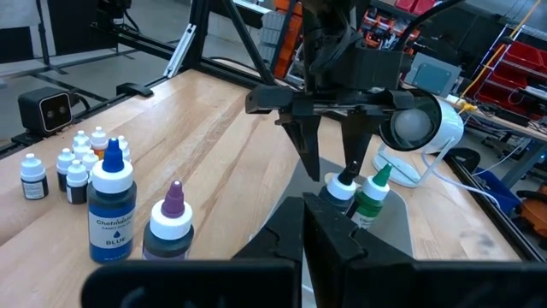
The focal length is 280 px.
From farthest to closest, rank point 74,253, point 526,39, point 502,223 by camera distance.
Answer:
1. point 526,39
2. point 502,223
3. point 74,253

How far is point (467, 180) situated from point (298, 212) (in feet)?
2.285

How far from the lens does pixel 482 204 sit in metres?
0.567

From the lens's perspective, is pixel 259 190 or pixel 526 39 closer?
pixel 259 190

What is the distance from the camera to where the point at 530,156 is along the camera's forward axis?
252.4 centimetres

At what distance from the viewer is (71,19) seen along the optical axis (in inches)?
88.61

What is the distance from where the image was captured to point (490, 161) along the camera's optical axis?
3278 millimetres

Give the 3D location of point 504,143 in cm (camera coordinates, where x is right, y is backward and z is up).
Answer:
(298.7, -357.7, 16.5)

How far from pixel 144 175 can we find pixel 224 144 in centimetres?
15.0

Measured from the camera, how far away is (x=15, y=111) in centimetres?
160.6

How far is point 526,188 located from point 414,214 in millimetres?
3173

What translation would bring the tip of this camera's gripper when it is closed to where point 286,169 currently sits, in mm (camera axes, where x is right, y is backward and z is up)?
(9, -352, -4)

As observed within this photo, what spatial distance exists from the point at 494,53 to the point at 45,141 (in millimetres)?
4556

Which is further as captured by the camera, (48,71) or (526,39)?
(526,39)

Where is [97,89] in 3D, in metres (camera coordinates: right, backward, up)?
(-1.350, -2.107, 0.508)

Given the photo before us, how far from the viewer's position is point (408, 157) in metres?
0.654

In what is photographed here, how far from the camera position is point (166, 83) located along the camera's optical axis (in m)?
0.603

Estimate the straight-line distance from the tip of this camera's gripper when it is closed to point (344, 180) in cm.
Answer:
19.6

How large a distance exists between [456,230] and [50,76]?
8.641ft

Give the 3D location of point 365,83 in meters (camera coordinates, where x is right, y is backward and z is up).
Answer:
(0.077, -0.234, 0.061)

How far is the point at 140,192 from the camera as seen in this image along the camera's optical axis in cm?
32.2

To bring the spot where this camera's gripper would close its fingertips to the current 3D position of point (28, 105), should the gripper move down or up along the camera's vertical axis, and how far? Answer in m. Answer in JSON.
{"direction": "up", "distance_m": 0.078}

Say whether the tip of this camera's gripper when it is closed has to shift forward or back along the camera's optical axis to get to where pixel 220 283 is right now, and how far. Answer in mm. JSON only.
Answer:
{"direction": "back", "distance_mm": 73}

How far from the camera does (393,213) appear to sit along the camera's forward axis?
320 millimetres

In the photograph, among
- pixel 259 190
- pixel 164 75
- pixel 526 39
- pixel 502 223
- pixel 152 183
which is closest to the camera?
pixel 152 183

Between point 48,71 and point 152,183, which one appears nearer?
point 152,183

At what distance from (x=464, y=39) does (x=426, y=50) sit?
207.6 centimetres
